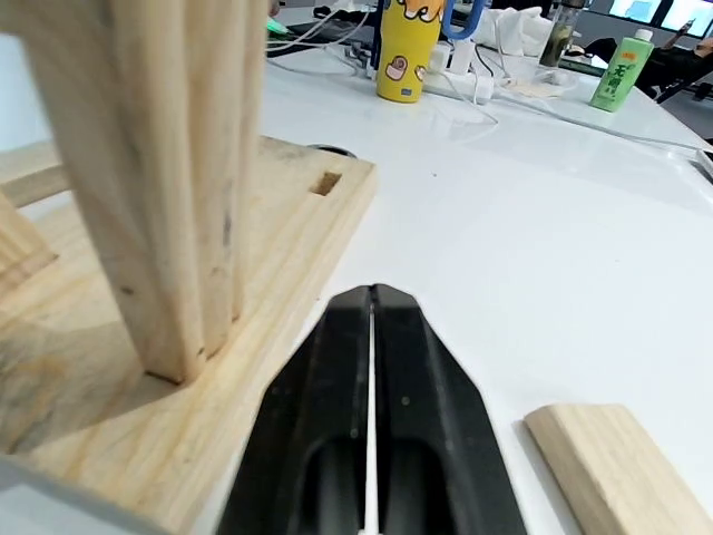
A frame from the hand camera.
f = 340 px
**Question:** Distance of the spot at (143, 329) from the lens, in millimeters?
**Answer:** 100

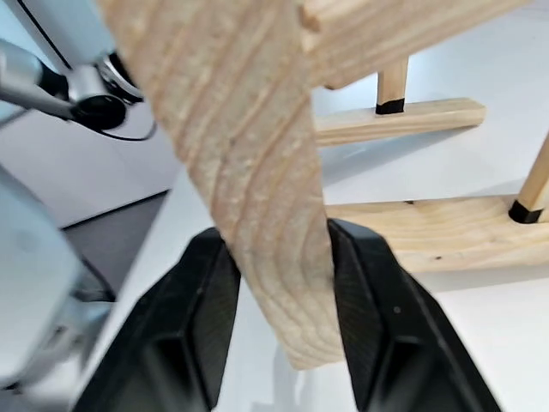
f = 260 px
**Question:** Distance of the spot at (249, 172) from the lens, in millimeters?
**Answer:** 66

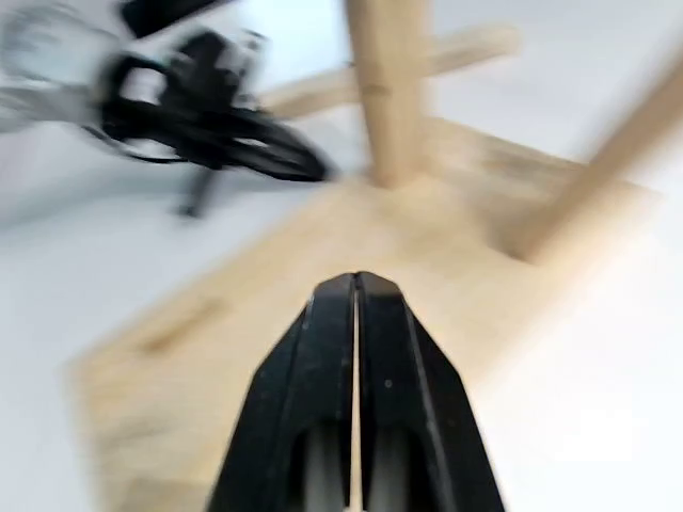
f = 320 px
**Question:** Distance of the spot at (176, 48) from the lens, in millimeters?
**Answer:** 210

